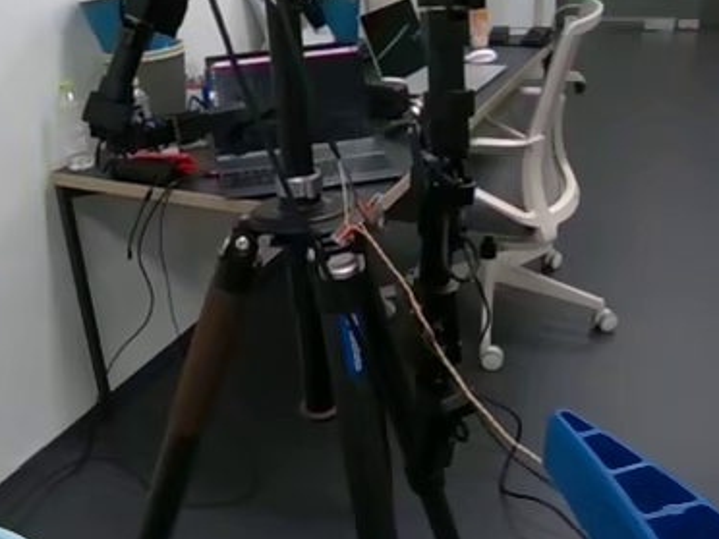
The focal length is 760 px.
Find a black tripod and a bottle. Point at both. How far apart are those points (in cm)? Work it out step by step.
Black tripod: pixel (346, 342), depth ≈ 69.1 cm
Bottle: pixel (76, 149), depth ≈ 182.6 cm
Gap across the image ≈ 58.6 cm
Depth gap = 182.6 − 69.1 = 113.5 cm
Distance = √(gap across the image² + depth gap²) = √(58.6² + 113.5²) = 127.7 cm
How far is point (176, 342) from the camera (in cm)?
229.8
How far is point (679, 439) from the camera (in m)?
1.763
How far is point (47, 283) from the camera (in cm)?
182.0
